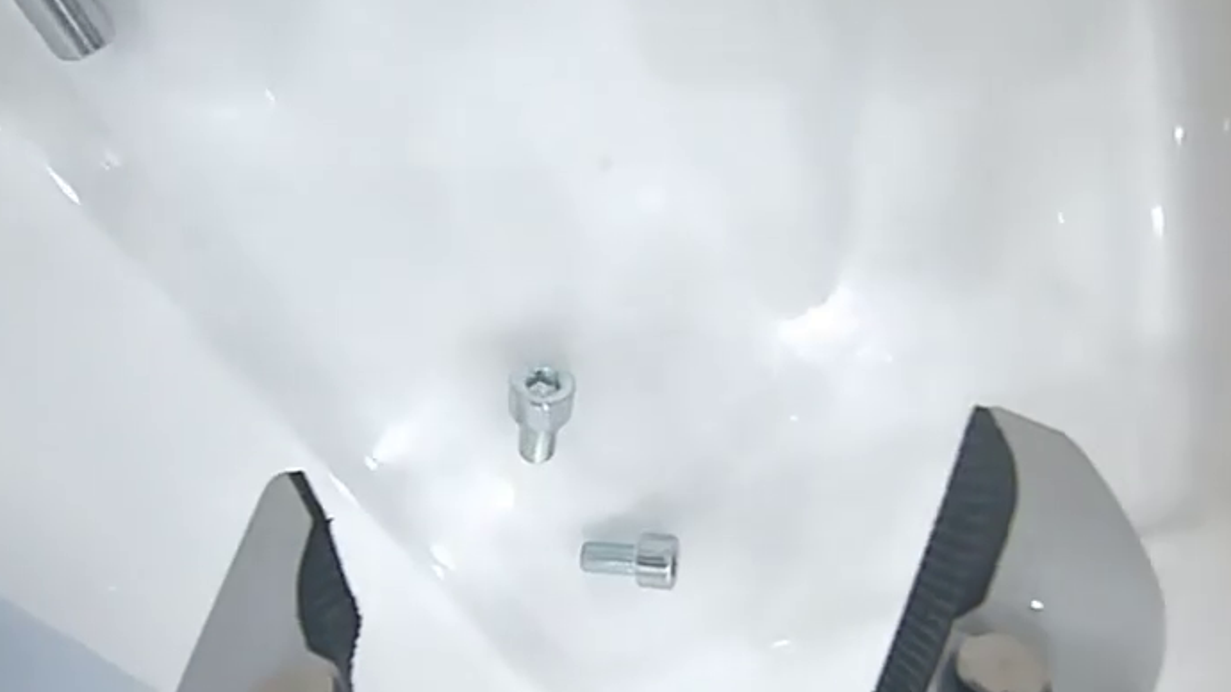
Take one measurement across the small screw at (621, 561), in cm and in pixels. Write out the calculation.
True span: about 2.4 cm
Opposite edges: (580, 561), (677, 561)
Span in pixels = 677 - 580 = 97 px
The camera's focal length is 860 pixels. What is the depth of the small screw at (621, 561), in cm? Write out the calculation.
Distance = focal length * true span / span in pixels = 860 * 2.4 / 97 = 21.3 cm
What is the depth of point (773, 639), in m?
0.234
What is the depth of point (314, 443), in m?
0.189
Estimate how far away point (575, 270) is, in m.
0.164
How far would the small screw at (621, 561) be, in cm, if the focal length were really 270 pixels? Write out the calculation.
Distance = focal length * true span / span in pixels = 270 * 2.4 / 97 = 6.7 cm
